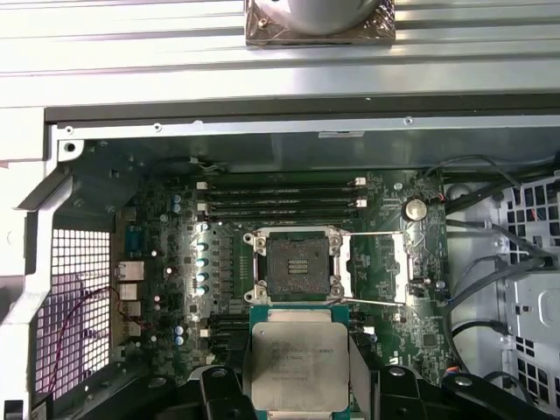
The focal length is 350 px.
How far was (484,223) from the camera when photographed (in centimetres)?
34.3

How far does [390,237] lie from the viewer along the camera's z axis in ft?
1.086

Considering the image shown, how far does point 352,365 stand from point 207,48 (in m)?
0.348

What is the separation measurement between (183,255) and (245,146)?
13.6 centimetres

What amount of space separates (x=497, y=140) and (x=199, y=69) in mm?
290

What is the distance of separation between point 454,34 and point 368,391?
1.281 ft

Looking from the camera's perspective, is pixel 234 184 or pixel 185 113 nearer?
pixel 185 113

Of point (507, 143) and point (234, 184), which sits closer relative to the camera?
point (507, 143)

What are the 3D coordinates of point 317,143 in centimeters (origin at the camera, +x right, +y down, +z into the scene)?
(2.8, -5.0, 24.7)

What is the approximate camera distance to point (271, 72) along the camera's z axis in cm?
36.8

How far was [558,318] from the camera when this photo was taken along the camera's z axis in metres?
0.243

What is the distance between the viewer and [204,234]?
334 mm

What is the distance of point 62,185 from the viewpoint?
20.8 cm

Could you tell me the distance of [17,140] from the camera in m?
0.194

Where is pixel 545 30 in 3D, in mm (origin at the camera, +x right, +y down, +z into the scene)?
(281, -193, 361)

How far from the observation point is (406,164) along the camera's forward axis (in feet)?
1.042

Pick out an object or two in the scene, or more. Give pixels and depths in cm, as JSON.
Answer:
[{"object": "cpu cover", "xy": [374, 266], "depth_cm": 32.9}]

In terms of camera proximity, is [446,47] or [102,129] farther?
[446,47]
